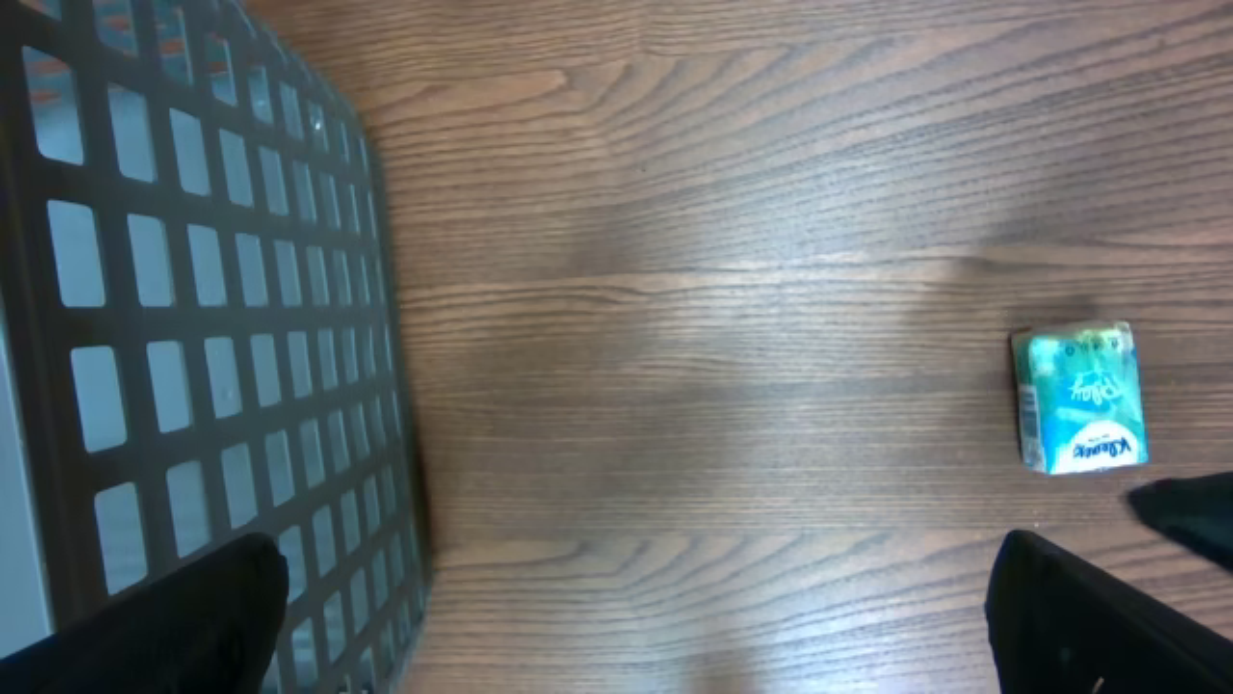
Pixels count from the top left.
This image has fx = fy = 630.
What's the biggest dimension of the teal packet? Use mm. 78 millimeters.
